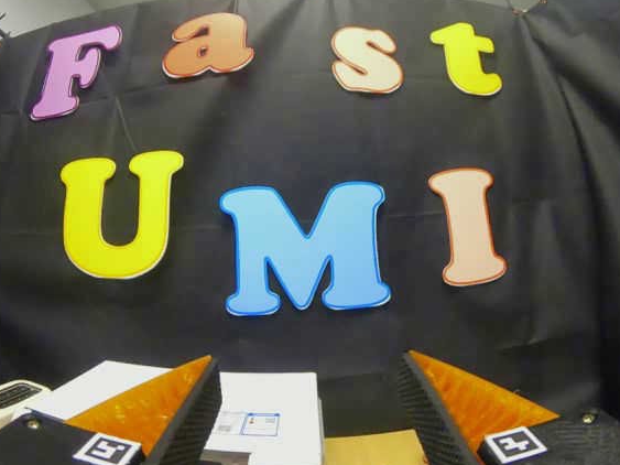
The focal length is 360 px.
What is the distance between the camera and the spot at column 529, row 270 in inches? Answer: 29.4 inches.
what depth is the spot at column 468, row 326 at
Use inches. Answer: 29.2 inches.
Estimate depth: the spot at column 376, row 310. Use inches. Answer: 29.4 inches.
